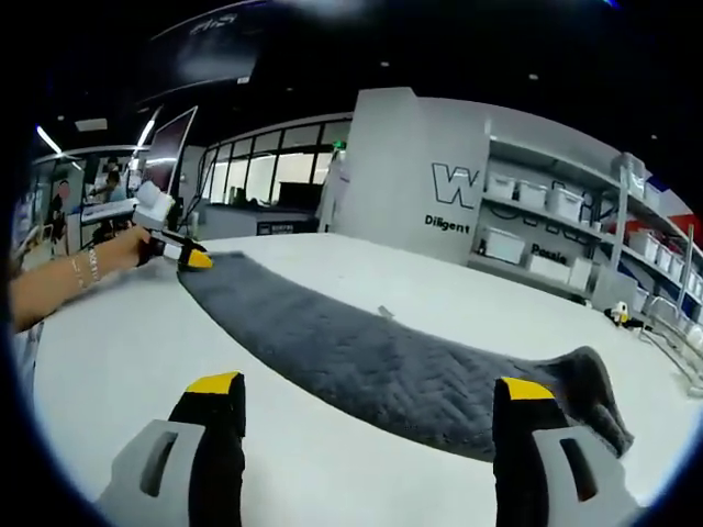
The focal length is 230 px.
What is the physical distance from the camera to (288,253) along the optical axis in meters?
0.627

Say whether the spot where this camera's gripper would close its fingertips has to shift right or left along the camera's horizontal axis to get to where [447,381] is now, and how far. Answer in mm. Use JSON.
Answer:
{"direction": "right", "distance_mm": 73}

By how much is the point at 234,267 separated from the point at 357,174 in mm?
2612

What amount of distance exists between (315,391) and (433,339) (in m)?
0.172

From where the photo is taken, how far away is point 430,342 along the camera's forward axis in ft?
0.917

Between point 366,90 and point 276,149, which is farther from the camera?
point 276,149

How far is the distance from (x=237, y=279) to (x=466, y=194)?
8.363 feet

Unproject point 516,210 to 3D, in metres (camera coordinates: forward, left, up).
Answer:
(2.069, -1.658, 0.694)

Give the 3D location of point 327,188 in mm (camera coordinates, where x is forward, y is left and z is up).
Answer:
(2530, 417, 987)

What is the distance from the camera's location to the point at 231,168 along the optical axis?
475.9cm

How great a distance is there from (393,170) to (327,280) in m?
2.481

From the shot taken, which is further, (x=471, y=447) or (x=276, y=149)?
(x=276, y=149)

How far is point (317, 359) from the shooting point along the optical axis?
215mm

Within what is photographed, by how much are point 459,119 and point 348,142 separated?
4.696 feet

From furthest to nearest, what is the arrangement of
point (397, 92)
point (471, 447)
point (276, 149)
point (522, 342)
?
point (276, 149), point (397, 92), point (522, 342), point (471, 447)

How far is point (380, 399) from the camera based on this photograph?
7.02 inches

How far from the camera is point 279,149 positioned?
4.020 metres

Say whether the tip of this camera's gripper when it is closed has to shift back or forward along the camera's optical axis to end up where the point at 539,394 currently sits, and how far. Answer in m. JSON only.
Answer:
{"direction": "back", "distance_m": 0.060}

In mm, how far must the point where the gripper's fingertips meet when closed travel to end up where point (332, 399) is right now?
76

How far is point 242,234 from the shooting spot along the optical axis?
2192 millimetres

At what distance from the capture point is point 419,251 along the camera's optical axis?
8.800 ft

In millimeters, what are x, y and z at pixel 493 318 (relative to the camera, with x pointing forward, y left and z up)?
(405, -257, -89)

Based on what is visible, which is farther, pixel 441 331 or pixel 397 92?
pixel 397 92

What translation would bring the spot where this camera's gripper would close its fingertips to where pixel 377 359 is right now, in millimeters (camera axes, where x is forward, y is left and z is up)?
(104, -2, -34)

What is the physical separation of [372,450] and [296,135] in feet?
15.775

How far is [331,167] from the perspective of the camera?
254.4 centimetres

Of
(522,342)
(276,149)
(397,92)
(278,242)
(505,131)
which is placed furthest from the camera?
(276,149)
